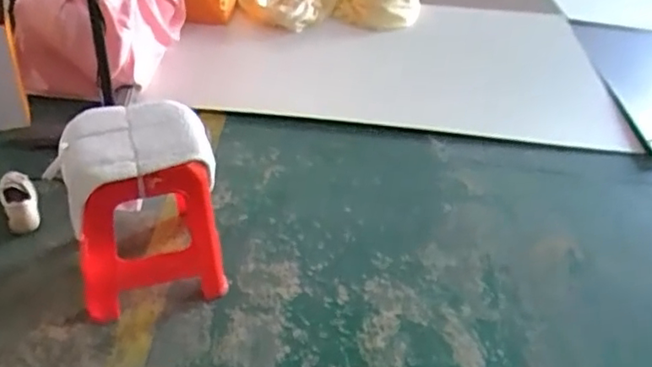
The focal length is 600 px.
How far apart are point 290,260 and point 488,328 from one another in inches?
23.61

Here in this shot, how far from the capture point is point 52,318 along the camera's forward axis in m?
1.552

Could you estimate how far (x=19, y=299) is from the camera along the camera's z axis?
1593 mm

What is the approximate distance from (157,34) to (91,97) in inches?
23.43

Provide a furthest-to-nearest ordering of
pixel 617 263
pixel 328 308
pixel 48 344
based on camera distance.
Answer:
pixel 617 263 > pixel 328 308 > pixel 48 344

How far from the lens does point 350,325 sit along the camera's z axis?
1643 mm

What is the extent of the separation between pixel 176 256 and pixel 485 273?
89.8 centimetres

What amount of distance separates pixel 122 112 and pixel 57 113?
0.967m

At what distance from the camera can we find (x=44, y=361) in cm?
147.1

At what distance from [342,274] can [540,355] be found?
594 millimetres

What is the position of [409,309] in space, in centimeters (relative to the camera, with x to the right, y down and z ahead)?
(23.1, 34.8, 167.5)

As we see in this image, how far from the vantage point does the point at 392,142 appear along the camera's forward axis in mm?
2292

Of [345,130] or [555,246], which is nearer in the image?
[555,246]

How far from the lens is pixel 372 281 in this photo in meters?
1.733

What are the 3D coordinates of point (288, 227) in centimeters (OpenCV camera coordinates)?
(-12.2, 14.1, 196.0)

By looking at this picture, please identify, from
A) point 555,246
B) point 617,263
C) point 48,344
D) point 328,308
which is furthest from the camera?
point 617,263

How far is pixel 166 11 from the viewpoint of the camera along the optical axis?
2.568 metres

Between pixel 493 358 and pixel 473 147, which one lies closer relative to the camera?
pixel 493 358

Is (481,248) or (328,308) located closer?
(328,308)

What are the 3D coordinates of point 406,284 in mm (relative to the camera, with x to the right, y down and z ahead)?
(239, 299, 1792)

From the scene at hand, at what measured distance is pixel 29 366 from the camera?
1.460 m

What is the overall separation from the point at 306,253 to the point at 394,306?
33.4 cm

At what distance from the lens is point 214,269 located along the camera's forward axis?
1597mm
